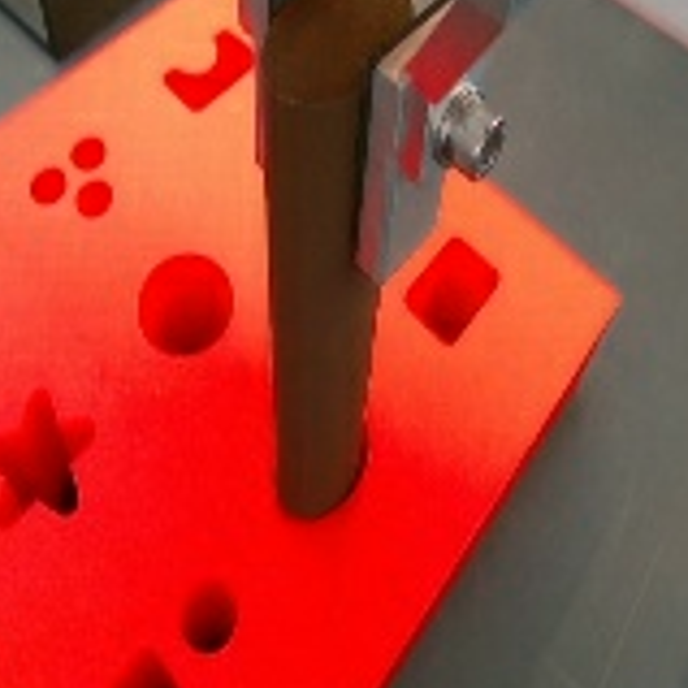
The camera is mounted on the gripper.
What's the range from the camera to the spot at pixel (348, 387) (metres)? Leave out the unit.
0.17
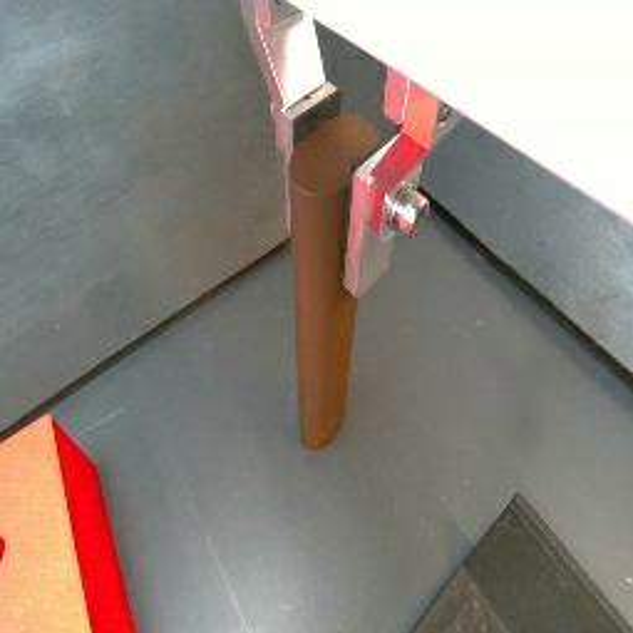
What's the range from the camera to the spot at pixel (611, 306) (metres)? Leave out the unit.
0.25
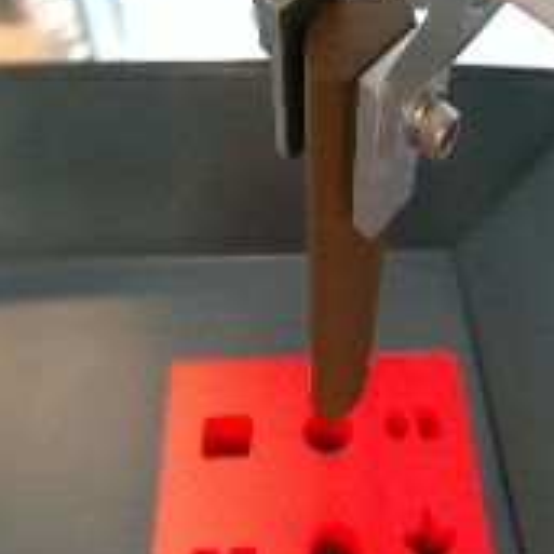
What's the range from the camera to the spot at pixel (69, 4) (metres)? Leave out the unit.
0.43
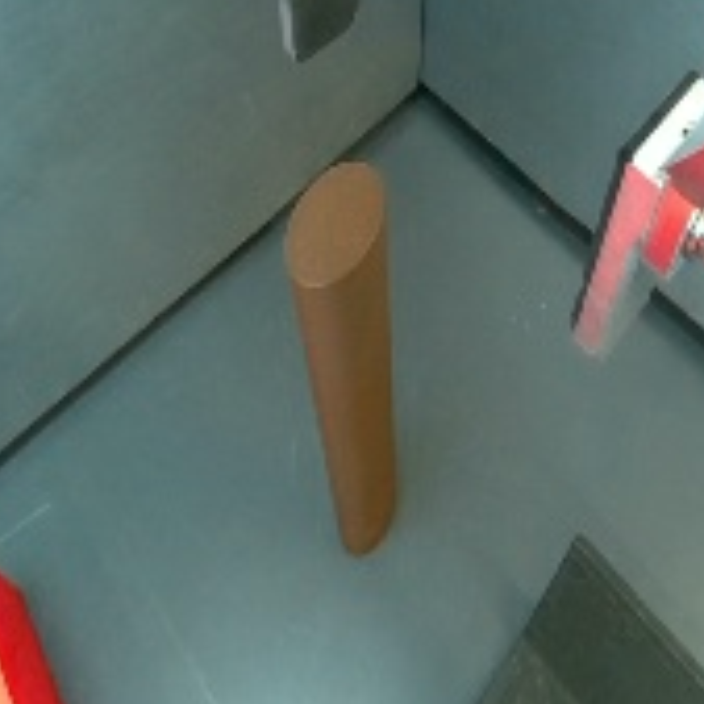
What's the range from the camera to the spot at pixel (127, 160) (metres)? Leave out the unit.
0.32
